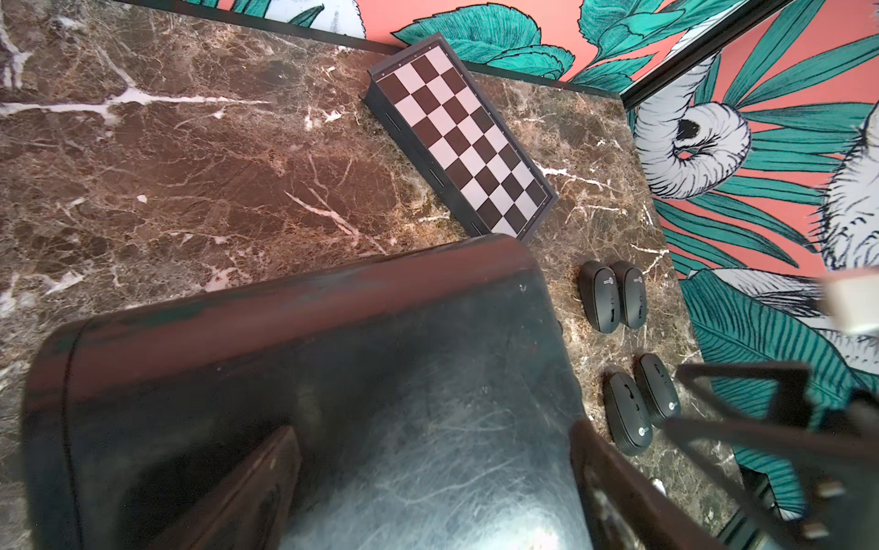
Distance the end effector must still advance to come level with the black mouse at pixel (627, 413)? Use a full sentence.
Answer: In the gripper's forward direction, the gap from the tips to the black mouse at pixel (627, 413) measures 209 mm.
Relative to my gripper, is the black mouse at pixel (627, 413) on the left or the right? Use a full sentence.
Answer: With respect to the fingers, the black mouse at pixel (627, 413) is located on the right.
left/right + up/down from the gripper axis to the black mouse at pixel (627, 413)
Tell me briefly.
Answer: Move 251 mm right and 247 mm down.
